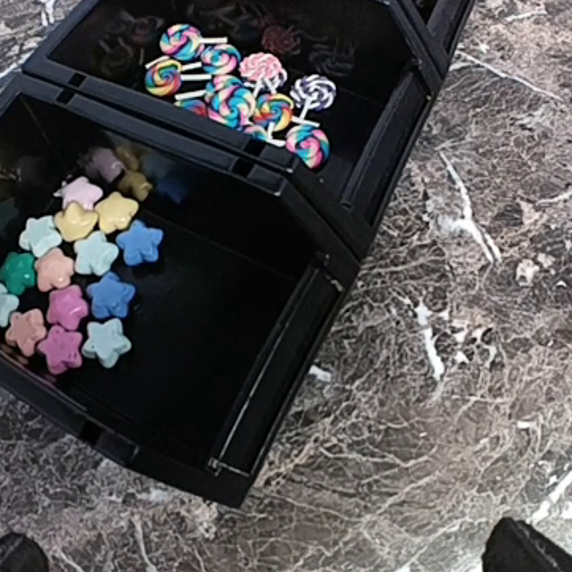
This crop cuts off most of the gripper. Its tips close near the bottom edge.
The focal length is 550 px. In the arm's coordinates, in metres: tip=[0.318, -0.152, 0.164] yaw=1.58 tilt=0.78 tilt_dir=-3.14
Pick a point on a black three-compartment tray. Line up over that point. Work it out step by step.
Black three-compartment tray: at (266, 235)
Where the gripper would land: (266, 513)
Gap right in the image ≈ 0.002 m
Gap up in the image ≈ 0.120 m
Image right, in the arm's axes = (cos(yaw), sin(yaw)) = (cos(1.58), sin(1.58)) = (-0.009, 1.000)
Image up, in the arm's axes = (-sin(yaw), cos(yaw)) = (-1.000, -0.009)
Move = gap right × image right + gap up × image up = 0.002 × (-0.009, 1.000) + 0.120 × (-1.000, -0.009) = (-0.120, 0.001) m
New position = tip + move = (0.318, -0.152) + (-0.120, 0.001) = (0.198, -0.151) m
Length of the move = √((-0.120)² + 0.001²) = 0.120 m
Lined up before the move (within 0.02 m)? 0.120 ≥ 0.02, so no
